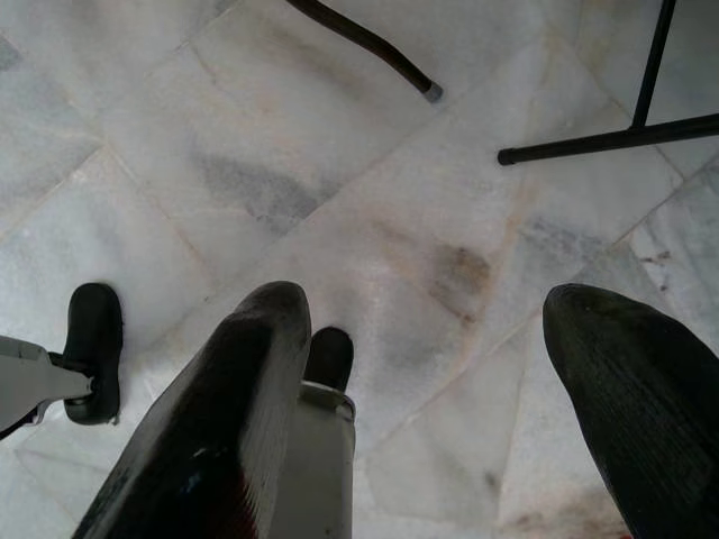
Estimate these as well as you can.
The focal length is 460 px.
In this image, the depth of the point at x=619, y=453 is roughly 0.072 m.
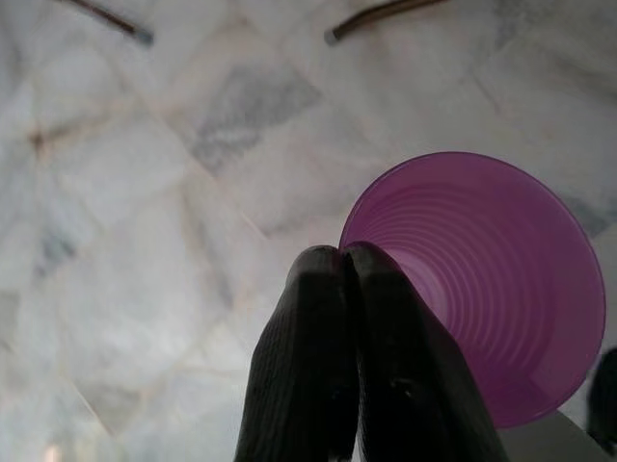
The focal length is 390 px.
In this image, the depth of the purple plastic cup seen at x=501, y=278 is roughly 0.169 m.
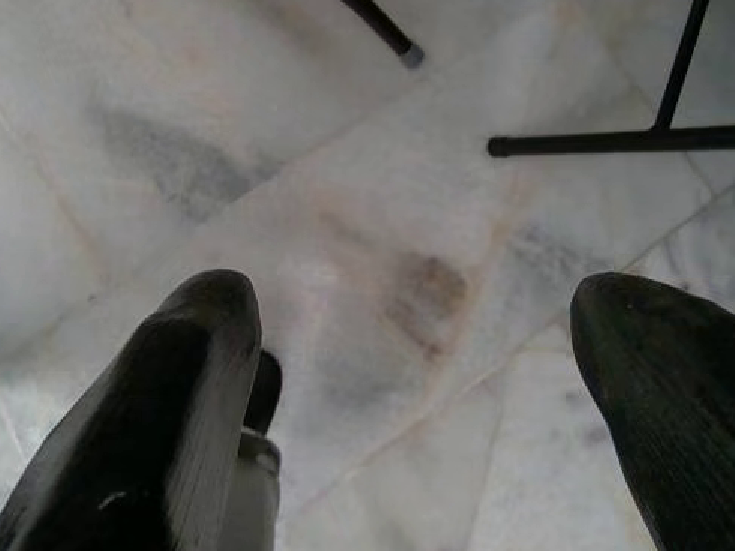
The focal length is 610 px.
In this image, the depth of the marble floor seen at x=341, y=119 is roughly 0.666 m.
